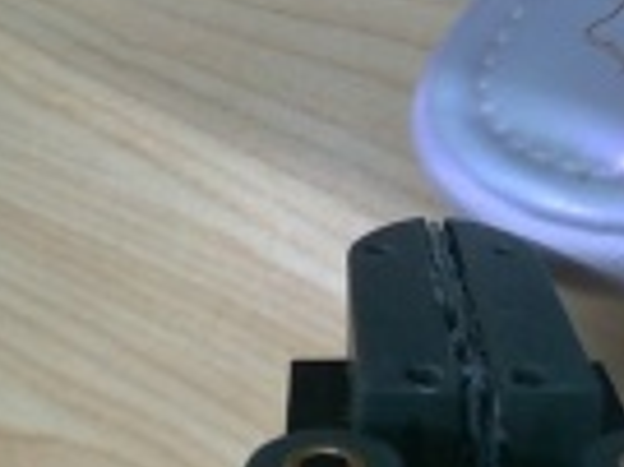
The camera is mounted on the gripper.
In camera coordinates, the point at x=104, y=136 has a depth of 19.4 centimeters.
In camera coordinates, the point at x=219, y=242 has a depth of 16.4 centimeters.
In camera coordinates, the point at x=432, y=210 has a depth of 14.5 centimeters.
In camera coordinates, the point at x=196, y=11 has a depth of 20.1 centimeters.
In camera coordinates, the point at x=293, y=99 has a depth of 17.3 centimeters.
